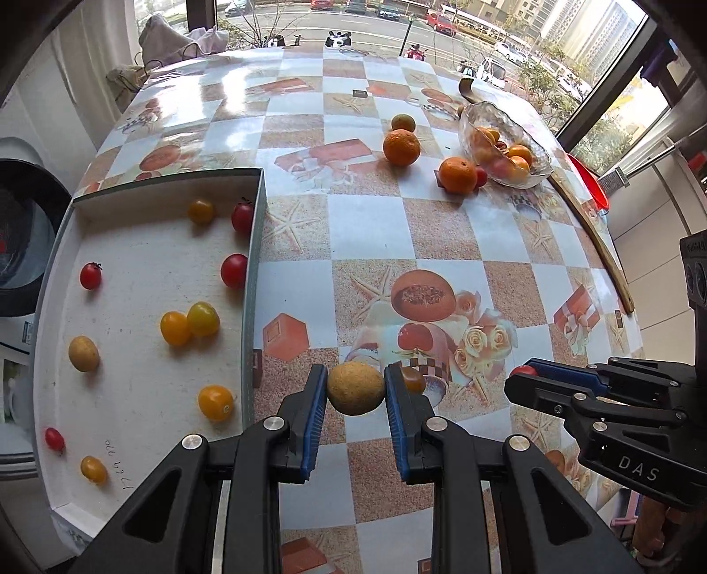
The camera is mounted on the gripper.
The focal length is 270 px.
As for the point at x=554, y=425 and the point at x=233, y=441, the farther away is the point at x=554, y=425.
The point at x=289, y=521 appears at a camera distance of 13 centimetres.
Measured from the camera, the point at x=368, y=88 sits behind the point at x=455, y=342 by 10 centimetres.
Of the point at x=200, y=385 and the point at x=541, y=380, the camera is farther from the point at x=200, y=385.
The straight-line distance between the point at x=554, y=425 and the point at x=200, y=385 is 29 centimetres.
